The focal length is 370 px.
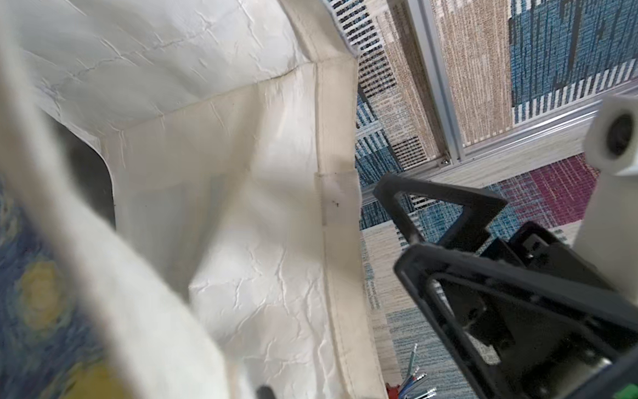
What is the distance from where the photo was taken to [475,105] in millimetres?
861

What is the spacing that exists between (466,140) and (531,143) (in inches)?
5.68

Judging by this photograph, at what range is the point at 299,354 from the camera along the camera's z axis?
24.0cm

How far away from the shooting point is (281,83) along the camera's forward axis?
0.876ft

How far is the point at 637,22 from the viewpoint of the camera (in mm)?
754

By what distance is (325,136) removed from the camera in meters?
0.28

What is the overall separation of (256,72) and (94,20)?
0.11 meters

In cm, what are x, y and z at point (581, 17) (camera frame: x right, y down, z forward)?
(43.7, -29.2, 71.6)

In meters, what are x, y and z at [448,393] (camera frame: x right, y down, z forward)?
(0.262, 0.384, 0.844)

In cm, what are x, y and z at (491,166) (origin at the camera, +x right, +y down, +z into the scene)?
(40.9, -7.8, 99.0)

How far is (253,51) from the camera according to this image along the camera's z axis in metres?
0.24

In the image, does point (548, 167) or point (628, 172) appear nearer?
point (628, 172)

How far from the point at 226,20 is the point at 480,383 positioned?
220 millimetres

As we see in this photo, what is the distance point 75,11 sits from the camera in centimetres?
19.5

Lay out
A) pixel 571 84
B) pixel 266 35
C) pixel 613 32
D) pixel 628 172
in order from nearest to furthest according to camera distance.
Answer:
1. pixel 628 172
2. pixel 266 35
3. pixel 613 32
4. pixel 571 84

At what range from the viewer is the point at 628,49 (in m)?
0.81

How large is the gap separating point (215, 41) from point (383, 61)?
1.763 feet

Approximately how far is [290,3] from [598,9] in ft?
2.36

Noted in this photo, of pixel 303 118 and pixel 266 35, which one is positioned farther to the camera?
pixel 303 118

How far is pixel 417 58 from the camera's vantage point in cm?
72.1

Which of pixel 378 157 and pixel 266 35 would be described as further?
pixel 378 157

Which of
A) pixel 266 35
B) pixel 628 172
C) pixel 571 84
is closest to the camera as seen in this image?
pixel 628 172

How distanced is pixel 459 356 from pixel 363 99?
2.134ft
